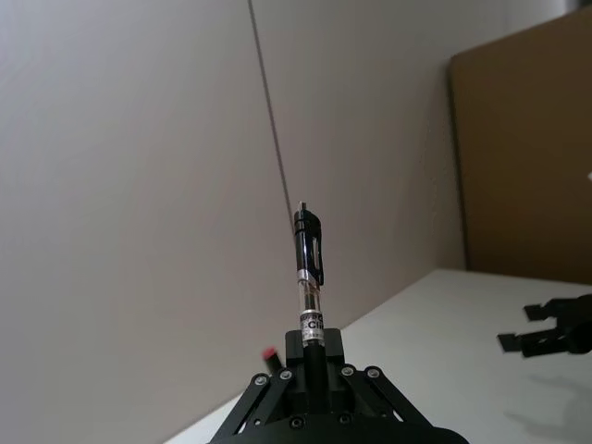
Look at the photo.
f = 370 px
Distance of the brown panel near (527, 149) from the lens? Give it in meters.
The distance from the camera to the brown panel near (527, 149) is 0.741 meters.
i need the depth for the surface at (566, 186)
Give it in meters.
The surface at (566, 186) sits 0.706 meters from the camera.
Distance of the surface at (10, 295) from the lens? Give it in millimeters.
The range from the camera to the surface at (10, 295) is 339 millimeters.
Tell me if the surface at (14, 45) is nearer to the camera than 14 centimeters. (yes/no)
no
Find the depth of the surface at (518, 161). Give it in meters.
From the lens, the surface at (518, 161) is about 0.761 meters away.
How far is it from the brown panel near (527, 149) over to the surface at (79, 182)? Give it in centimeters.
In the real scene, the brown panel near (527, 149) and the surface at (79, 182) are separated by 79.7 centimeters, point to point.
